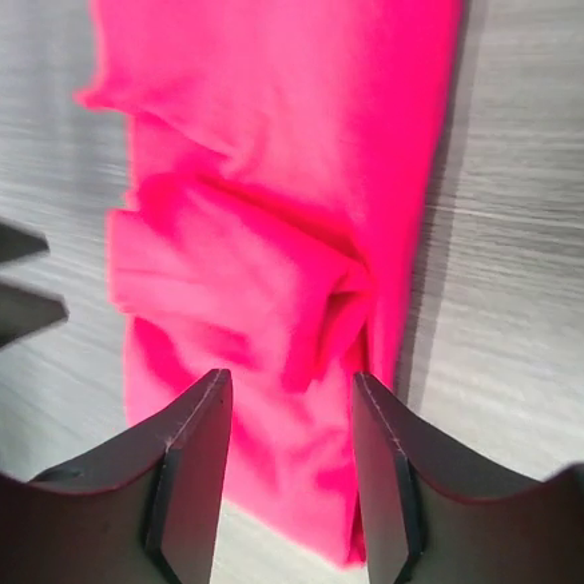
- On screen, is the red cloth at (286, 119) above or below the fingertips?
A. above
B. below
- A. above
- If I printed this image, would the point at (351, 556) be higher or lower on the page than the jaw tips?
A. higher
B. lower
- B. lower
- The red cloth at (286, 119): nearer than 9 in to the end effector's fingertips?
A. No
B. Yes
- B. Yes
